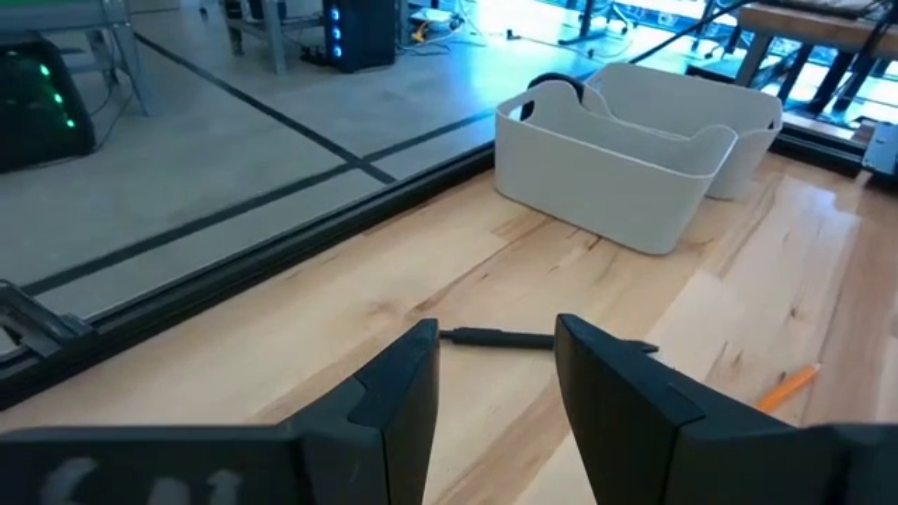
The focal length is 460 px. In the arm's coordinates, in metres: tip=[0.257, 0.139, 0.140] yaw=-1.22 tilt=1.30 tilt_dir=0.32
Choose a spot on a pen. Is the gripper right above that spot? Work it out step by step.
Pen: pixel (519, 338)
Where the gripper would land: below the picture
Error right in the picture ≈ 0.047 m
Error up in the picture ≈ 0.134 m
Picture right, in the arm's axes = (cos(yaw), sin(yaw)) = (cos(-1.22), sin(-1.22)) = (0.344, -0.939)
Picture up, in the arm's axes = (-sin(yaw), cos(yaw)) = (0.939, 0.344)
Move = error right × picture right + error up × picture up = 0.047 × (0.344, -0.939) + 0.134 × (0.939, 0.344) = (0.142, 0.002) m
New position = tip + move = (0.257, 0.139) + (0.142, 0.002) = (0.399, 0.141) m
Length of the move = √(0.142² + 0.002²) = 0.142 m
Lined up (within 0.02 m)? 0.142 ≥ 0.02, so no
